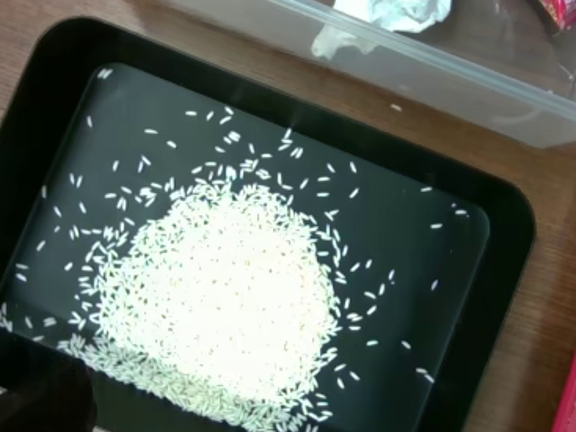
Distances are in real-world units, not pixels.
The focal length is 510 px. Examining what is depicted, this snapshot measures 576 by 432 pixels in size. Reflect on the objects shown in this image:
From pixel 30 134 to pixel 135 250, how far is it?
0.081m

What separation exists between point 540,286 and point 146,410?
0.231 meters

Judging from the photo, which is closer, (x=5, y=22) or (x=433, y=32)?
(x=433, y=32)

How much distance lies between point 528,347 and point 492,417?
44 millimetres

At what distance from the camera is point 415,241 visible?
0.283 metres

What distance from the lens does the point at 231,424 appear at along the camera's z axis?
11.40 inches

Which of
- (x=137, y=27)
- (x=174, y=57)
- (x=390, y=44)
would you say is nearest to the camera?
(x=390, y=44)

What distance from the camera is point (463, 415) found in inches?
9.69

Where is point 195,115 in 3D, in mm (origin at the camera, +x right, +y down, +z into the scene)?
(-52, -57, 295)

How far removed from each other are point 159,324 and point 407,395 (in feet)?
0.470

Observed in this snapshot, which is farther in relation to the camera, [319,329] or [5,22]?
[5,22]

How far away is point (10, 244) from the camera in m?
0.297

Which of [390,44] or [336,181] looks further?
[336,181]

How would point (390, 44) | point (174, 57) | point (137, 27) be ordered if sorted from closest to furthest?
point (390, 44), point (174, 57), point (137, 27)

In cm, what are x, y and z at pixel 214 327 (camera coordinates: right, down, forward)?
(-4.0, 6.2, 29.0)

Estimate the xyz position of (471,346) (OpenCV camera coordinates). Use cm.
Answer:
(9.7, 6.9, 26.2)

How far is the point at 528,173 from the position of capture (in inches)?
11.08

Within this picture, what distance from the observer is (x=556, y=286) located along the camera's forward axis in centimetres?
27.8

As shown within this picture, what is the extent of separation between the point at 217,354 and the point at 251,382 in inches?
0.97

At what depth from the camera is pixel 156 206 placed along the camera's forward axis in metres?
0.295

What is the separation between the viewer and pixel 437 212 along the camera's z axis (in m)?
0.282

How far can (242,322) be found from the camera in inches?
11.35

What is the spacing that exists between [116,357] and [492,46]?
277 mm
